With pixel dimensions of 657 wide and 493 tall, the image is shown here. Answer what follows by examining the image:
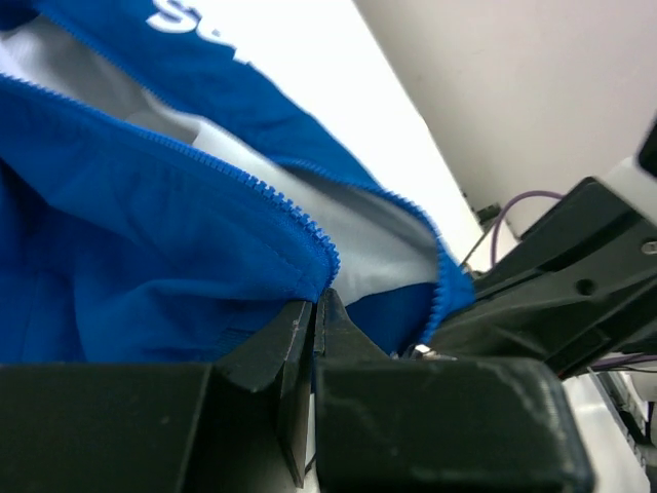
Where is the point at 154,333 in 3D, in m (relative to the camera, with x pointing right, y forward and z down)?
(-0.073, 0.164, 0.033)

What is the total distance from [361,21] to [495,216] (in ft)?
1.351

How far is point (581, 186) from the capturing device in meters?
0.205

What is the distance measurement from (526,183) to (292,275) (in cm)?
69.0

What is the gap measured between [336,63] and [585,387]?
2.393ft

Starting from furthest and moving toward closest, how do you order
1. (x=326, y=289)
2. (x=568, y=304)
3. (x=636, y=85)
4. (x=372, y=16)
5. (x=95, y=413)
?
1. (x=372, y=16)
2. (x=636, y=85)
3. (x=568, y=304)
4. (x=326, y=289)
5. (x=95, y=413)

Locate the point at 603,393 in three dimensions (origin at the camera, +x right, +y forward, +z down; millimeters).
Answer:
(547, 797, 285)

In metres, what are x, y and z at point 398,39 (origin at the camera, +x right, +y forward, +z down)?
(0.120, 0.709, -0.378)

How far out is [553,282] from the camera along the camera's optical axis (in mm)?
185

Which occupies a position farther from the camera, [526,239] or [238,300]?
[526,239]

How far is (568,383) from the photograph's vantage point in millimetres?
700

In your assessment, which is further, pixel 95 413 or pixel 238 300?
pixel 238 300

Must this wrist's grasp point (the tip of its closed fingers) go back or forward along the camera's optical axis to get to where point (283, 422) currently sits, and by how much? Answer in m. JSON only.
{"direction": "back", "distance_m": 0.088}

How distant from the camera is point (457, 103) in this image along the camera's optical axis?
708 mm

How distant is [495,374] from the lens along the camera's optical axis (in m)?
0.033

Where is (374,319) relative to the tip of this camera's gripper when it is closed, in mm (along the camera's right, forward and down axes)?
(27, 50, 17)

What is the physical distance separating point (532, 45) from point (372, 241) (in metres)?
0.593

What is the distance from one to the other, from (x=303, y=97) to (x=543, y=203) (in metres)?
0.489

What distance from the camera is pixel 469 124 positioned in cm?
71.3

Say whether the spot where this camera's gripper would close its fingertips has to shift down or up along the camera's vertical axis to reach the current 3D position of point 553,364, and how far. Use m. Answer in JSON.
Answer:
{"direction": "down", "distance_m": 0.042}

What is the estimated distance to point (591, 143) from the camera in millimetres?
626

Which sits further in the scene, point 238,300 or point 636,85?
point 636,85

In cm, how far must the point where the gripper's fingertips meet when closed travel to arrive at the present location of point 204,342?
5.1

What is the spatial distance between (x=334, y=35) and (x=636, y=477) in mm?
963

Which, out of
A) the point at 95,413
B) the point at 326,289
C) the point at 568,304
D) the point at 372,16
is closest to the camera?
the point at 95,413

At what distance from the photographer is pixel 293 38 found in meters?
0.501

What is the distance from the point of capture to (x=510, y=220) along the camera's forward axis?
762mm
